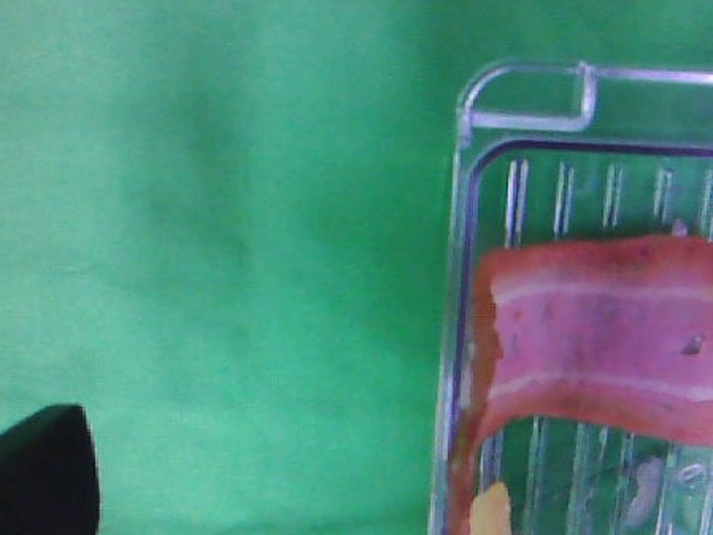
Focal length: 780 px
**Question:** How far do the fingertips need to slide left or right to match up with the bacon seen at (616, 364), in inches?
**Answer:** Right 2.0 inches.

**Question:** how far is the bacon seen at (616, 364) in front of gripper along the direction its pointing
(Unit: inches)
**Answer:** 2.3 inches.

